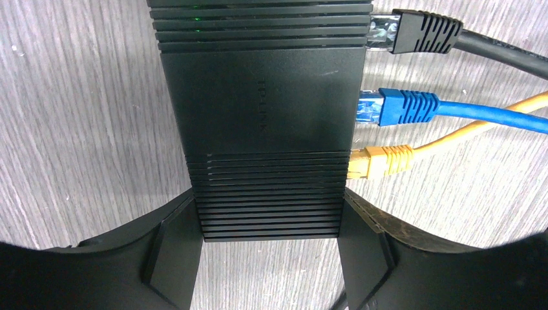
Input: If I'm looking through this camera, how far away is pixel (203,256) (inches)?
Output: 6.9 inches
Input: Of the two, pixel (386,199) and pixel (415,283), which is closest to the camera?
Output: Pixel (415,283)
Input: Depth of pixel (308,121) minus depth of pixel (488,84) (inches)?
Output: -1.6 inches
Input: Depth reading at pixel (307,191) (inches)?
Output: 4.6 inches
